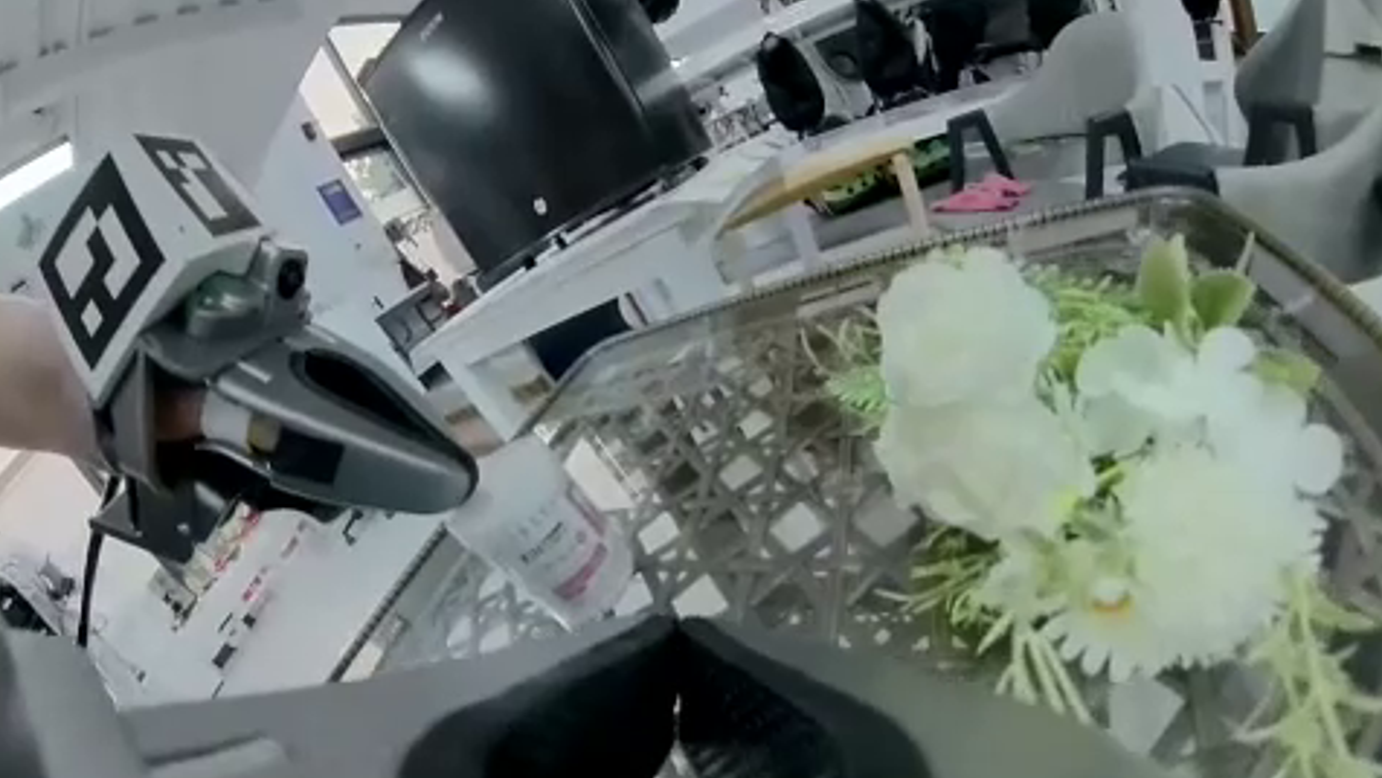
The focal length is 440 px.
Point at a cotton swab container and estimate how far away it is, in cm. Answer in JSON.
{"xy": [544, 523], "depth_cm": 18.0}
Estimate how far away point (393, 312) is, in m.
3.530
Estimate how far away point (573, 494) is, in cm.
19.7
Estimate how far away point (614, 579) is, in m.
0.207
